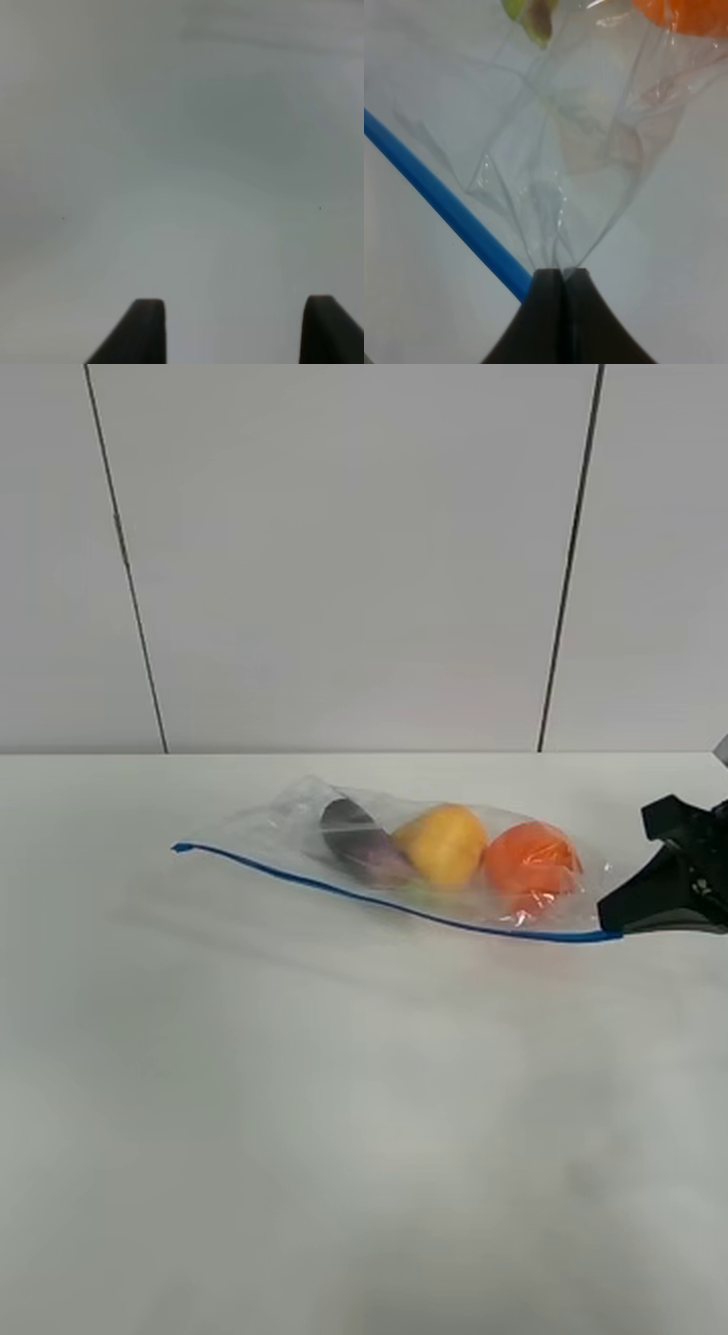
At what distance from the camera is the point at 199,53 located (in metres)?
0.533

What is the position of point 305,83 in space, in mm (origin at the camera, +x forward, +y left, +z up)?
(511, -106, 85)

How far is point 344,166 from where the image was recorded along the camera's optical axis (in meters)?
0.455

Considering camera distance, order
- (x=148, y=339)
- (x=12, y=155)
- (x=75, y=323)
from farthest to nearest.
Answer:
(x=12, y=155) → (x=75, y=323) → (x=148, y=339)

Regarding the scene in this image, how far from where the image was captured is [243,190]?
0.442 m

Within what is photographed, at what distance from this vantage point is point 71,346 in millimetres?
370

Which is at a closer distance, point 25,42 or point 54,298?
point 54,298

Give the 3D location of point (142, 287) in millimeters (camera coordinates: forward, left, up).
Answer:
(394, 26, -70)

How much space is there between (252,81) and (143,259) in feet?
0.640

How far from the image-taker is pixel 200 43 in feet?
1.775

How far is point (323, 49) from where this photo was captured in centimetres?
53.7

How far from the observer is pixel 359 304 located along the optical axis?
38.6 cm

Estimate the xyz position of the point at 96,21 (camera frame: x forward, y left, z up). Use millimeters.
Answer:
(557, 77, 146)

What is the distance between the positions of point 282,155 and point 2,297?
22.7 centimetres

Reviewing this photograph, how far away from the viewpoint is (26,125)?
0.480 meters

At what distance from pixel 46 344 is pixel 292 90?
285 millimetres

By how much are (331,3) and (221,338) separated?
35.9 centimetres

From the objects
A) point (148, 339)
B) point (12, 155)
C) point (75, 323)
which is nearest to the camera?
point (148, 339)

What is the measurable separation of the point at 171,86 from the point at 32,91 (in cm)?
11.4

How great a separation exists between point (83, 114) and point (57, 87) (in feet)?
0.127

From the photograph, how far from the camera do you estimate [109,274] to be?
40.0cm

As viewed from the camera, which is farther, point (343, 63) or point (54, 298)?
point (343, 63)

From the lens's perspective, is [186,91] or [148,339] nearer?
[148,339]
